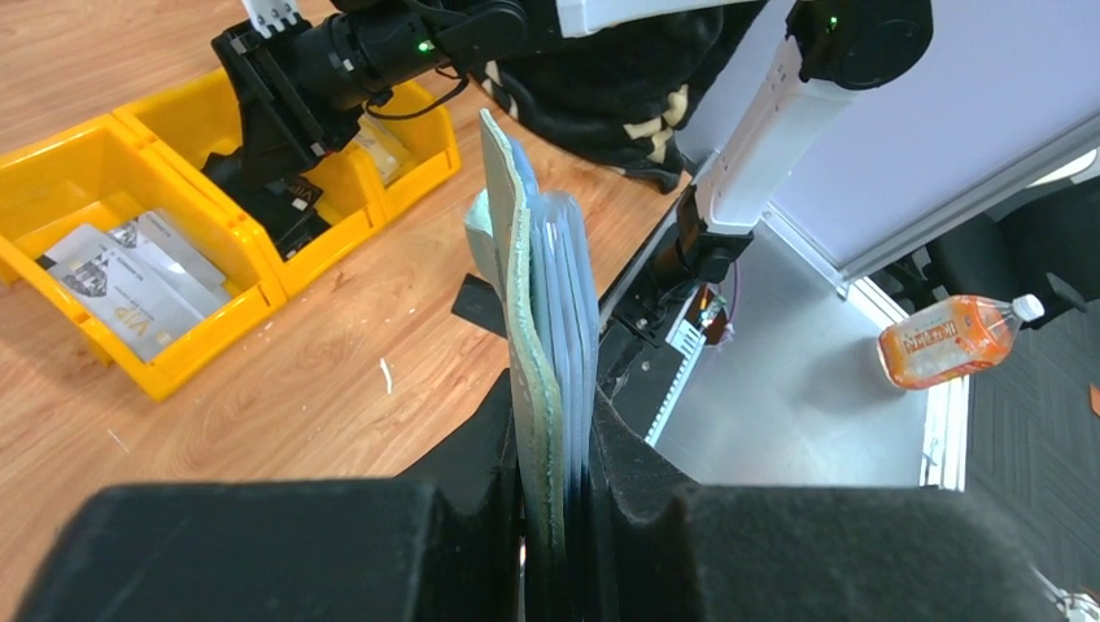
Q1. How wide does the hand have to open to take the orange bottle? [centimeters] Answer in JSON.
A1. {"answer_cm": 10.5}

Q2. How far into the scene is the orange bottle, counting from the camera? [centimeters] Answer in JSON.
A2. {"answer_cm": 76.5}

